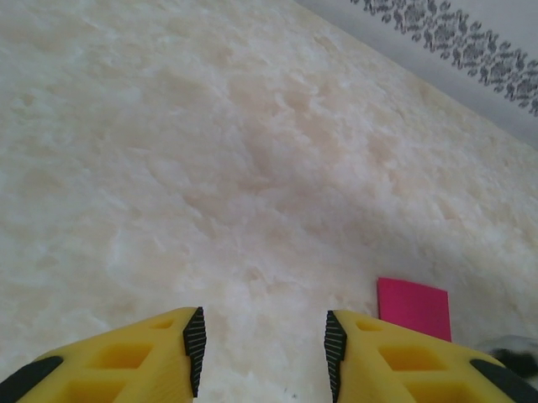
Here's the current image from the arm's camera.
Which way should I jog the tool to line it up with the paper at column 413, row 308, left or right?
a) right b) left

a)

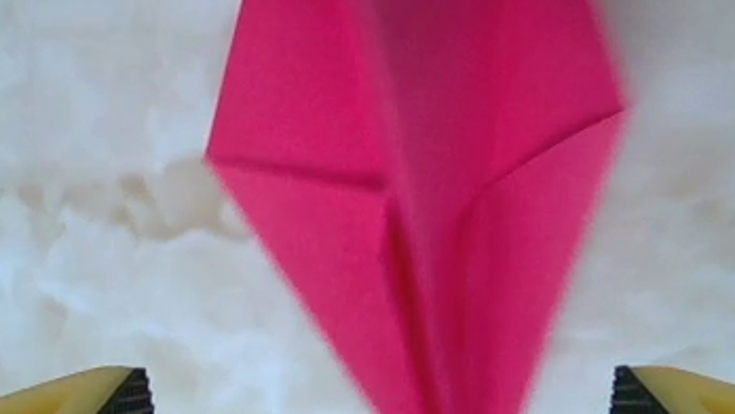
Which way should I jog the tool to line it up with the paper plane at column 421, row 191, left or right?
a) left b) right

b)

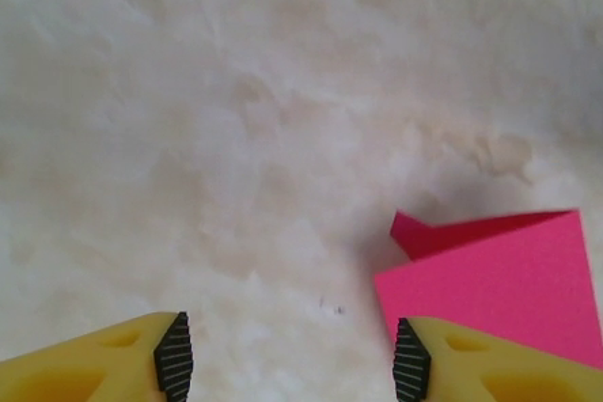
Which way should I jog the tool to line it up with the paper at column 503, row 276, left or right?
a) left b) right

b)

